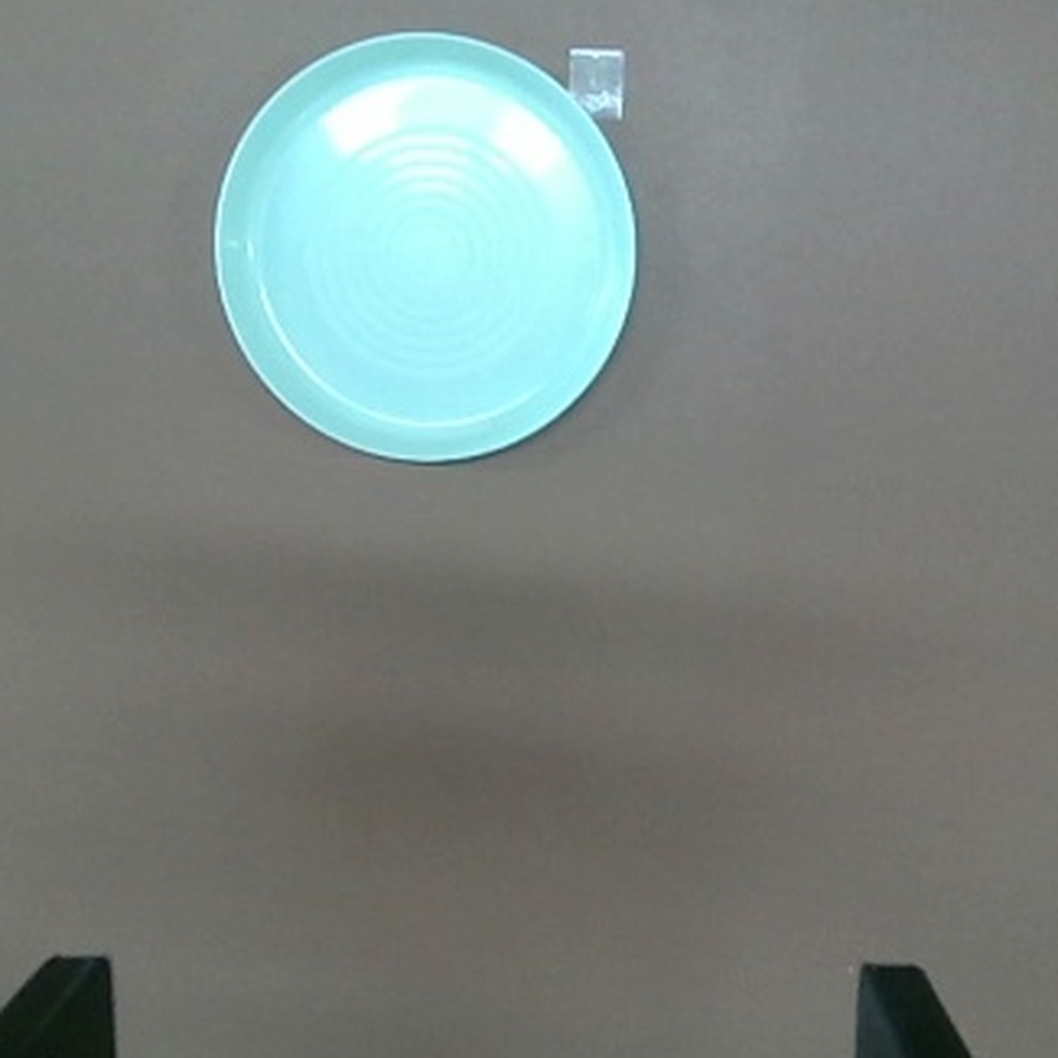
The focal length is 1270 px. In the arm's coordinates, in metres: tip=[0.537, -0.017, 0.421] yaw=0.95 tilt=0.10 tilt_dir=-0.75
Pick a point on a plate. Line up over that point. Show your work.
Plate: pixel (424, 209)
Where the gripper would land: (559, 474)
Error right in the picture ≈ -0.057 m
Error up in the picture ≈ 0.120 m
Picture right, in the arm's axes = (cos(yaw), sin(yaw)) = (cos(0.95), sin(0.95)) = (0.582, 0.813)
Picture up, in the arm's axes = (-sin(yaw), cos(yaw)) = (-0.813, 0.582)
Move = error right × picture right + error up × picture up = -0.057 × (0.582, 0.813) + 0.120 × (-0.813, 0.582) = (-0.131, 0.023) m
New position = tip + move = (0.537, -0.017) + (-0.131, 0.023) = (0.406, 0.006) m
Length of the move = √((-0.131)² + 0.023²) = 0.133 m
Lined up already (within 0.02 m)? 0.133 ≥ 0.02, so no
